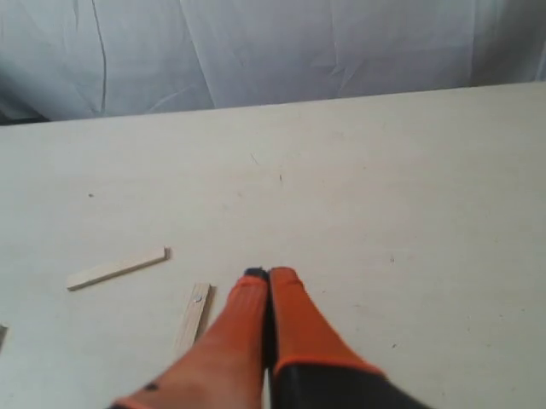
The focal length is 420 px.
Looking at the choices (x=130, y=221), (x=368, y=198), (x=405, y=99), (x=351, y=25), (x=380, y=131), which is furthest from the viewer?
(x=351, y=25)

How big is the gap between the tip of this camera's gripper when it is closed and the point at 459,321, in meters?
0.324

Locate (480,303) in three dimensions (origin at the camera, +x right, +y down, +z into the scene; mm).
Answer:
(192, 107, 390)

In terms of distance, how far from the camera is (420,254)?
437mm

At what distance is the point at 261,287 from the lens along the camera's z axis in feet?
0.334

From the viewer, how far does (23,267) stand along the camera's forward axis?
51.3 cm

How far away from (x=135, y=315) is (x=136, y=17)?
0.525 metres

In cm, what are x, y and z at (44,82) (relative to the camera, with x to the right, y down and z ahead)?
(-46.2, -21.4, 86.3)

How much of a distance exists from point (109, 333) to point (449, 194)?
399 mm

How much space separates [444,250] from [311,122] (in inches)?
11.12

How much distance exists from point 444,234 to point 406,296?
0.089m

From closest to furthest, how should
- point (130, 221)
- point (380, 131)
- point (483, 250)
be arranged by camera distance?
point (483, 250)
point (130, 221)
point (380, 131)

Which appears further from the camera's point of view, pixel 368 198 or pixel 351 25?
pixel 351 25

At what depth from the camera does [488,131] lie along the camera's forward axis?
55.7 centimetres

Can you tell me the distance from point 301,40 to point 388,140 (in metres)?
0.259

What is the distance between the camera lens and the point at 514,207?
1.515 ft

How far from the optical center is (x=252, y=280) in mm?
109

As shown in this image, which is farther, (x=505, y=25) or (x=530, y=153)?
(x=505, y=25)

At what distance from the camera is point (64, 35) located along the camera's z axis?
77.7 centimetres

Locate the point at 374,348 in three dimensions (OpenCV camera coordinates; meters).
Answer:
(0.091, 0.144, 0.376)

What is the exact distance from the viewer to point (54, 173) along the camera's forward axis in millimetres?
643

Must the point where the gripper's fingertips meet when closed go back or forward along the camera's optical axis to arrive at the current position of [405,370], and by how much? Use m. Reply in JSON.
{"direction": "forward", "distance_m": 0.240}

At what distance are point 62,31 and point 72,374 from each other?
61.9 centimetres

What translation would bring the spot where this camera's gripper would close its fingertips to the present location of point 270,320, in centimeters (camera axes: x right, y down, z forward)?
(0.0, 0.0, -2.0)

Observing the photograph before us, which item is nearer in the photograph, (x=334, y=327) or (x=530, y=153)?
(x=334, y=327)

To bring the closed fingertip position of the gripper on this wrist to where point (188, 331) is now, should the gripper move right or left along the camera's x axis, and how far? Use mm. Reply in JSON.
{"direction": "left", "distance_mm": 81}

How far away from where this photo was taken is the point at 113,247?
0.512 m
